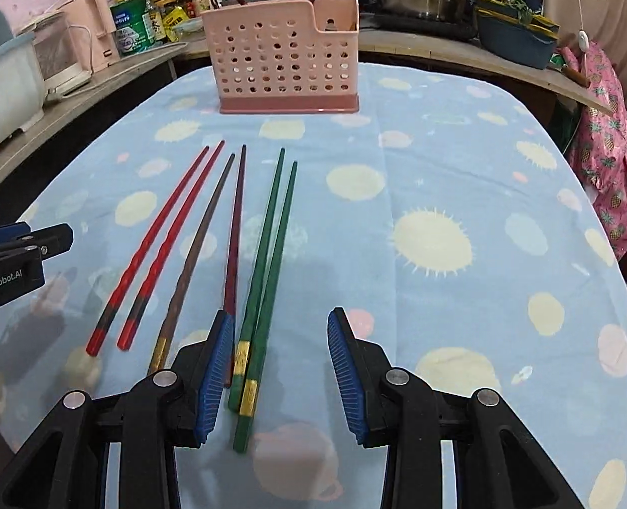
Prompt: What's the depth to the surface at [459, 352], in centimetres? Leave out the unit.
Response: 16.4

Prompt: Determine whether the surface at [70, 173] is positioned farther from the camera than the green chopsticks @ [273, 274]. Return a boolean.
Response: true

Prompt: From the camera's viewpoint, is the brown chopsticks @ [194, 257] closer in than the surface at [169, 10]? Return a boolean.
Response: true

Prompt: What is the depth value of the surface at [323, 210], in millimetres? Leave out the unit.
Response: 241

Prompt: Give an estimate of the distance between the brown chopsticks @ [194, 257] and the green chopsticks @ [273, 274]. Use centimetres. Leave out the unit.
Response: 6.2

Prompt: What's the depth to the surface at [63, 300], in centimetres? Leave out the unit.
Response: 18.7

